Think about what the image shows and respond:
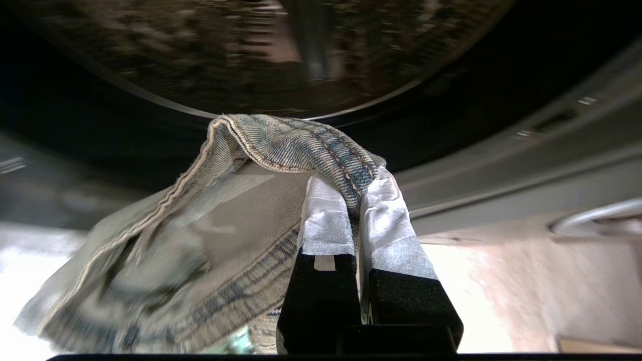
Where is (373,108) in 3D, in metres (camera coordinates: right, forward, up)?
(0.064, 0.419, 0.094)

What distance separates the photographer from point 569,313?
103.1cm

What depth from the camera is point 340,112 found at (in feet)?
1.442

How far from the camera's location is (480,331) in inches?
35.14

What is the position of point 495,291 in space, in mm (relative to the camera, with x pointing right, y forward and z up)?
(505, 947, -326)

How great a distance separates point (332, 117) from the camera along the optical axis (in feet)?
1.434

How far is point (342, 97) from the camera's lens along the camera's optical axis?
0.451m

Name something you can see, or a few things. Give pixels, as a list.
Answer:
- denim [281,145]

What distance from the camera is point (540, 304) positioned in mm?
994

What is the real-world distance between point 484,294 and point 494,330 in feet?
0.329

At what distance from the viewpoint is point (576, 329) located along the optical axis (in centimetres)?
102.2

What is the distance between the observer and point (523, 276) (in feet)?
3.290
